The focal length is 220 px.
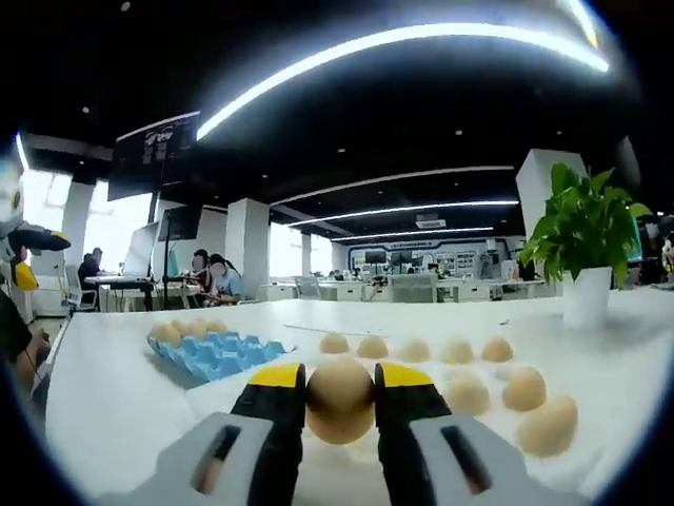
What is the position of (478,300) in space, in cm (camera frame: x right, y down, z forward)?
(160.2, 46.3, 219.0)

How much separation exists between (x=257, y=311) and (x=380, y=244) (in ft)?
17.31

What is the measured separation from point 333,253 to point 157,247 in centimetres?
436.8

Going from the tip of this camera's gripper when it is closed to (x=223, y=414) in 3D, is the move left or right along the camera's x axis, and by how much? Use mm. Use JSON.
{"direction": "left", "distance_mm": 50}

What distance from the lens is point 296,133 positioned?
2626 millimetres

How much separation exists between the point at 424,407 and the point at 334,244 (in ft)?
19.68

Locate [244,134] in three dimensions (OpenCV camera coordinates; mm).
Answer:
(-1307, -1732, 2476)

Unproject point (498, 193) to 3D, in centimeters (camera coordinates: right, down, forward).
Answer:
(354.8, -151.7, 388.9)

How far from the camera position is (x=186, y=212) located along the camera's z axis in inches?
66.70

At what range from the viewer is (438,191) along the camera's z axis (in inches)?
168.41

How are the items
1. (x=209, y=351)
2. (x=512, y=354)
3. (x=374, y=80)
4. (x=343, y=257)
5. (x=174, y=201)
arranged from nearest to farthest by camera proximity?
(x=512, y=354) < (x=209, y=351) < (x=374, y=80) < (x=174, y=201) < (x=343, y=257)

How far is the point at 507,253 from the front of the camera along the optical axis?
15.193 ft

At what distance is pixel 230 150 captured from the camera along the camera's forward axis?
2.76 meters

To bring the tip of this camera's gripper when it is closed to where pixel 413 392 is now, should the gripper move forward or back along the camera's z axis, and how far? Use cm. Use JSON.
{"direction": "back", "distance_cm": 5.4}

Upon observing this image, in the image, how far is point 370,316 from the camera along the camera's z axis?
2.307 ft

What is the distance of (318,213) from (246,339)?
216.86 inches

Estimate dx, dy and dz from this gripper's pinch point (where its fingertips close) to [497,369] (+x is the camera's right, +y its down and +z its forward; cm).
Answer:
(14.8, 5.5, 3.6)

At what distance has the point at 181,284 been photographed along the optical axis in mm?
1966

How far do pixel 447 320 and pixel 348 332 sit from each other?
11.31 inches

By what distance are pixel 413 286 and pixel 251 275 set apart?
3.50 m

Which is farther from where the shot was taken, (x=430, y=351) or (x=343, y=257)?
(x=343, y=257)

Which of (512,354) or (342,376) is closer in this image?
(342,376)

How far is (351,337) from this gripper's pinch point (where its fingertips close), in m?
0.36

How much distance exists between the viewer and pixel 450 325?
0.51 m

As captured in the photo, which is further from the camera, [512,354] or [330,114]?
[330,114]

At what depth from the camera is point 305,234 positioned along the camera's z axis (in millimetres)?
6140

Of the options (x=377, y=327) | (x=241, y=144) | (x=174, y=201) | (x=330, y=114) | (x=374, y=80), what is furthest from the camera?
(x=174, y=201)
